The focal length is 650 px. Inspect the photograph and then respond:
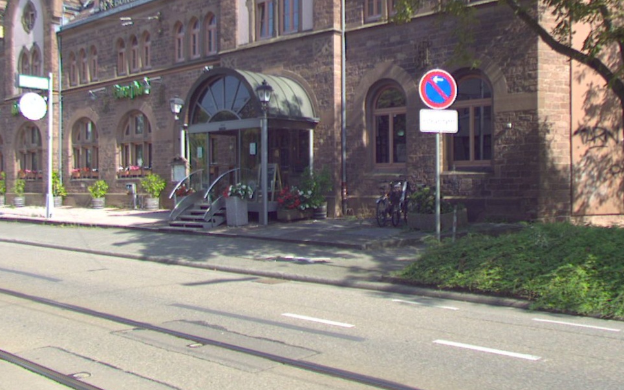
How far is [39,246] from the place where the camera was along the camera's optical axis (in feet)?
56.1

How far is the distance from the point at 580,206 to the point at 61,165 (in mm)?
23309

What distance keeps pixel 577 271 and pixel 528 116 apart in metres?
7.47

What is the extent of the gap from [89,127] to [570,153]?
2078 cm

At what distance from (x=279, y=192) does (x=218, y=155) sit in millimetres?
4728

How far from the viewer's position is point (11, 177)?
3265cm

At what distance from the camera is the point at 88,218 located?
23.7 meters

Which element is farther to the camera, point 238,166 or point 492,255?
point 238,166

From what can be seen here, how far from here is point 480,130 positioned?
24107 millimetres

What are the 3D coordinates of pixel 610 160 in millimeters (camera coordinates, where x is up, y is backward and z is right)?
(828, -15407, 7222)

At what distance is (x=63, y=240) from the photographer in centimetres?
1829

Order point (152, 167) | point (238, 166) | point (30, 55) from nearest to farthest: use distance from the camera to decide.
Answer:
point (238, 166) → point (152, 167) → point (30, 55)

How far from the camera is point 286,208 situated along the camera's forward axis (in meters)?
17.4

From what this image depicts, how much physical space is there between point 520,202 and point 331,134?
19.0 feet

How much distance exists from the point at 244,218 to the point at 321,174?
269 cm

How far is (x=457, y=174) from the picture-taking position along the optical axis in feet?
52.7

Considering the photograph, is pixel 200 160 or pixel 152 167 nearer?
pixel 200 160

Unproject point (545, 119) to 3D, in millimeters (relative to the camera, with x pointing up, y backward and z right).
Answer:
(1678, -14692, 5380)

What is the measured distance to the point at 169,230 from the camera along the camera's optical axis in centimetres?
1739

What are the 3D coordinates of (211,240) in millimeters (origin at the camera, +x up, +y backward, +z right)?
(-1087, -16146, -2502)

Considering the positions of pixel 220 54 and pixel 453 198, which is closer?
pixel 453 198

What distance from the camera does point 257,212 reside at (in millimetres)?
17542

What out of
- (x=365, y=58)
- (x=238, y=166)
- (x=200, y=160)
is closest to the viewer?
(x=365, y=58)
